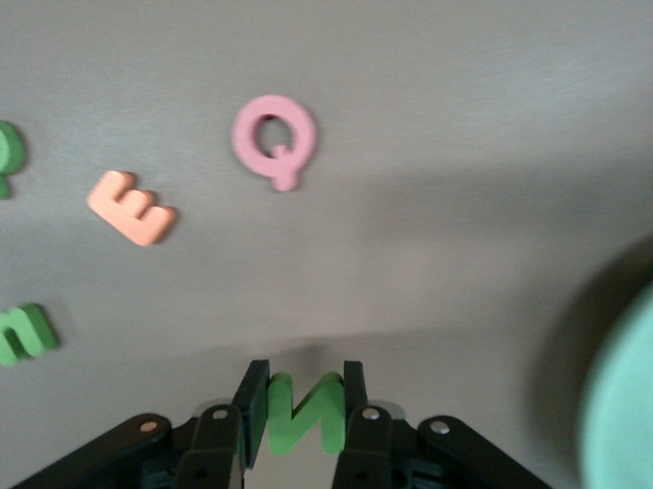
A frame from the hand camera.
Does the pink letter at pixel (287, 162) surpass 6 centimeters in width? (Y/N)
N.
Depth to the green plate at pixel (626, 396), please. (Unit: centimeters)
~18.2 centimeters.
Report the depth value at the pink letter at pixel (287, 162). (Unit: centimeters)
~16.4 centimeters.
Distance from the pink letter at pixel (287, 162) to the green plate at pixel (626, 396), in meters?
~0.189 meters.
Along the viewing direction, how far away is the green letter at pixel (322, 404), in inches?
~5.8 inches.
